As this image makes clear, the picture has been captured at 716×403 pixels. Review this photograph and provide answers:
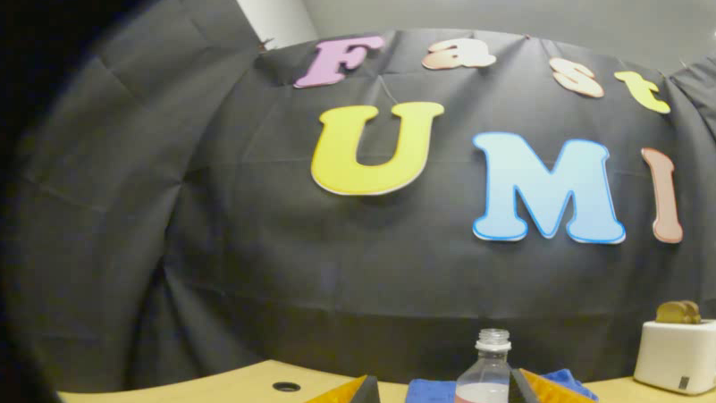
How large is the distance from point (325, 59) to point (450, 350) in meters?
1.17

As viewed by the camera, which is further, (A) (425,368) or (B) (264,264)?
(B) (264,264)

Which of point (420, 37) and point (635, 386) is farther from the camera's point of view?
point (420, 37)

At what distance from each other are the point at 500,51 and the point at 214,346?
1.36 m

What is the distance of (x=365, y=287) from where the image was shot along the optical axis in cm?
58.6

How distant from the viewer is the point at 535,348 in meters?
0.43

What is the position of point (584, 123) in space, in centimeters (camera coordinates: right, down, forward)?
(59.7, -29.0, 59.4)

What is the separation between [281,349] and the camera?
59.8cm

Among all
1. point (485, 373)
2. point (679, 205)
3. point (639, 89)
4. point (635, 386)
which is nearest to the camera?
point (485, 373)

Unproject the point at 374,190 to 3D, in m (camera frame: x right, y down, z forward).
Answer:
(0.037, -0.028, 0.669)

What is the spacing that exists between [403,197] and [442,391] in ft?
1.54

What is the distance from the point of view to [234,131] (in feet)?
3.00

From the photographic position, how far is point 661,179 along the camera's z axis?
465 mm

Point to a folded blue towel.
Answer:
(427, 399)

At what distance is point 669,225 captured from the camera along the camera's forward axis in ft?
1.36

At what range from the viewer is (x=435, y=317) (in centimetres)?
52.0

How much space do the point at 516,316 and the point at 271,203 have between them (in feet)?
2.18

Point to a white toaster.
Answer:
(684,356)

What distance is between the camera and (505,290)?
0.50 metres
